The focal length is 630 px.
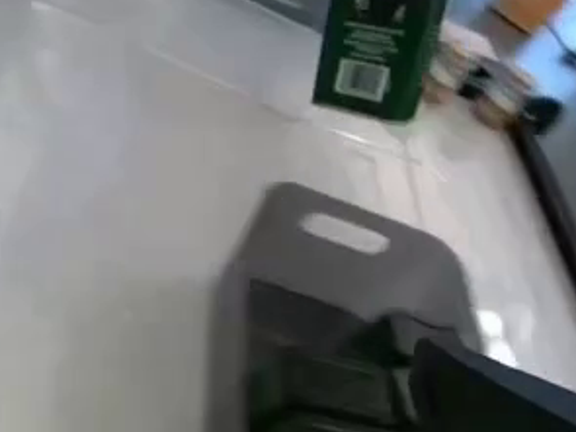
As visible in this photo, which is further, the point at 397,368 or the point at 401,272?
the point at 401,272

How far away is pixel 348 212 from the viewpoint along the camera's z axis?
16.03 inches

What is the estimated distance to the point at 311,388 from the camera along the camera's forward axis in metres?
0.289

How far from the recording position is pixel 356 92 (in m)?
0.373

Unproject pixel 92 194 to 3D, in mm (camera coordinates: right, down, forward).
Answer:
(-130, -15, 410)

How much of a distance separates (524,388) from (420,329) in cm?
26.7

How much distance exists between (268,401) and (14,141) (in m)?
0.249

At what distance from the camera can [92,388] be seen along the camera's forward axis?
0.323m

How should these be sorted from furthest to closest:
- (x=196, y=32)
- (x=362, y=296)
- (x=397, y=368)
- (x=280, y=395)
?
(x=196, y=32), (x=362, y=296), (x=397, y=368), (x=280, y=395)

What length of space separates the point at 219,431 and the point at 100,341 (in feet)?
0.272

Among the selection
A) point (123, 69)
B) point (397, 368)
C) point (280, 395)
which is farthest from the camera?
point (123, 69)

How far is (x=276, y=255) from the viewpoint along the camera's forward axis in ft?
1.260

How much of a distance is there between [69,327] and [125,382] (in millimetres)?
45

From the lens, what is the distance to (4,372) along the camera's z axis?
0.990 ft

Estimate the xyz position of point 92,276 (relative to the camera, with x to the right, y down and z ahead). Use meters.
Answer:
(-0.117, 0.036, 0.368)

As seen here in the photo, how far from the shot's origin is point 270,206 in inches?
14.71

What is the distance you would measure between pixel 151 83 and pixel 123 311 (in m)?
0.226

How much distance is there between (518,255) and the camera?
0.627 meters

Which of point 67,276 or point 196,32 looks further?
point 196,32

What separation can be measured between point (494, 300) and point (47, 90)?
0.396 metres

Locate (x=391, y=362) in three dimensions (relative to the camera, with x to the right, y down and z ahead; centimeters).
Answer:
(5.0, 7.4, 33.0)

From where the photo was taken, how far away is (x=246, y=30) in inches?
25.48

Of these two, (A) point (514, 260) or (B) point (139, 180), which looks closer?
(B) point (139, 180)
